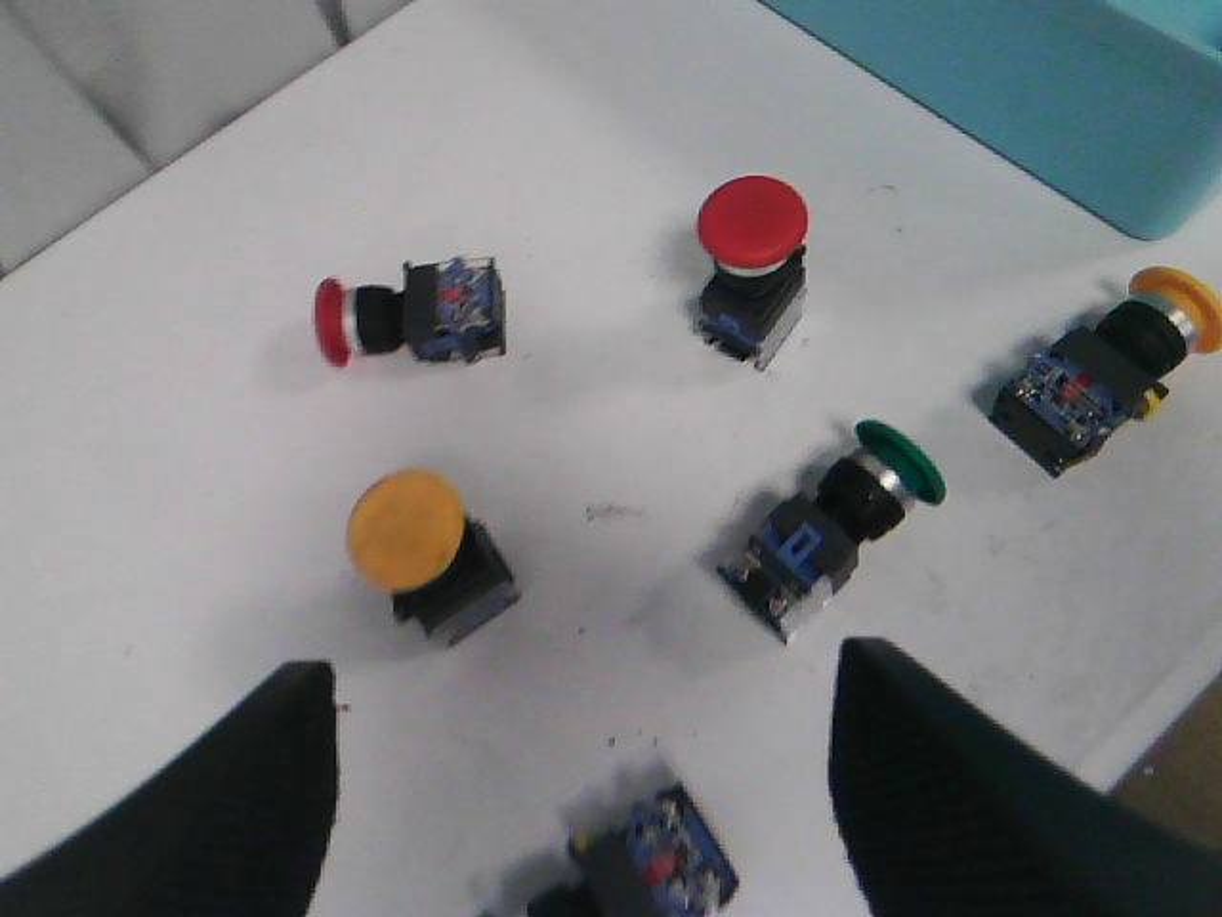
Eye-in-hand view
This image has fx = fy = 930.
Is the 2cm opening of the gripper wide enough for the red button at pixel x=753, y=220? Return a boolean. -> false
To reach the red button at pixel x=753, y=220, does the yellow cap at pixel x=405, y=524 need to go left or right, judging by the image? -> right
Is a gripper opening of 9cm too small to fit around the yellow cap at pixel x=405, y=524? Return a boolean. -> false
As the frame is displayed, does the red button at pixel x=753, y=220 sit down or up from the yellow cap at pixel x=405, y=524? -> up
